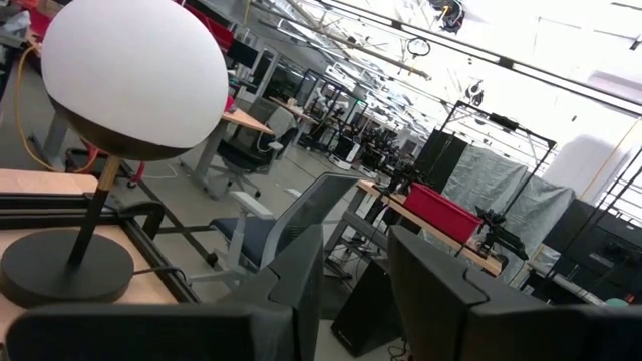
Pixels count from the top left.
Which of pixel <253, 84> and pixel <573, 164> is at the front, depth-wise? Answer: Closer: pixel <573, 164>
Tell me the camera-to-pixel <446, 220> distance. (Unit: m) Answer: The depth is 2.43m.
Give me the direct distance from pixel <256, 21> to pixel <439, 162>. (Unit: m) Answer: Around 3.84m.
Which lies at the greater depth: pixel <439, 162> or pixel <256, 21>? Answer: That would be pixel <256, 21>.
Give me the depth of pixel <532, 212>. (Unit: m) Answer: I'd estimate 3.79m.
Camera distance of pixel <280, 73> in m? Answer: Around 5.24m.
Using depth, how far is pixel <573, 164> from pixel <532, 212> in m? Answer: About 0.74m apart.
